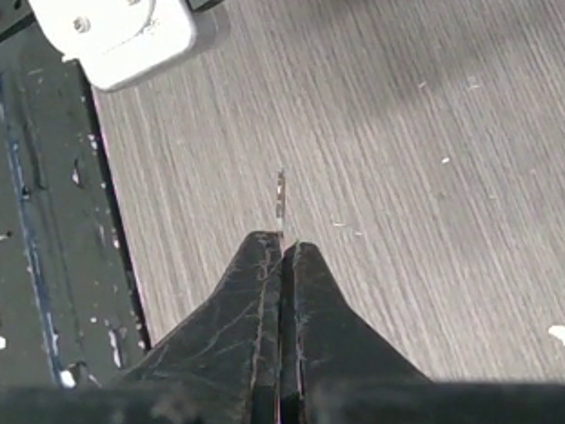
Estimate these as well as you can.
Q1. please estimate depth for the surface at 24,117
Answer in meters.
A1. 0.458 m from the camera.

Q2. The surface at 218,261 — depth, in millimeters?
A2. Looks like 381 mm.

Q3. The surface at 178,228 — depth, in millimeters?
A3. Depth: 394 mm.

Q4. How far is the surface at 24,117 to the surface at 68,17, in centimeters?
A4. Somewhere around 25.3 cm.

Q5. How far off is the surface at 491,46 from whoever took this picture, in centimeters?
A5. Approximately 32.0 cm.

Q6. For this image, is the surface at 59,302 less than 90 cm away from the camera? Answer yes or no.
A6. yes

